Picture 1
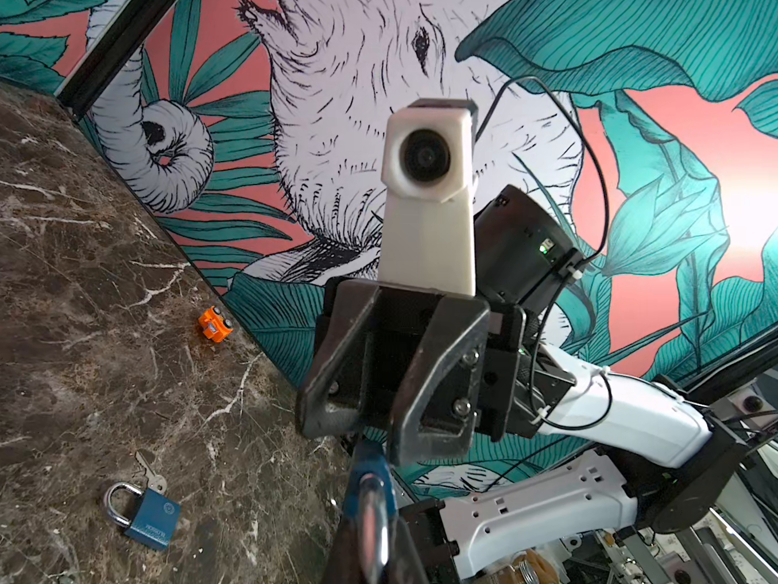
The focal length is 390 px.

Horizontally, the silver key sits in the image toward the left.
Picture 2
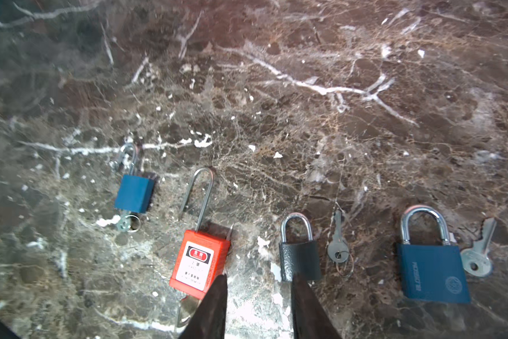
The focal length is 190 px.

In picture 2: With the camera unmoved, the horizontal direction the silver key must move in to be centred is left.
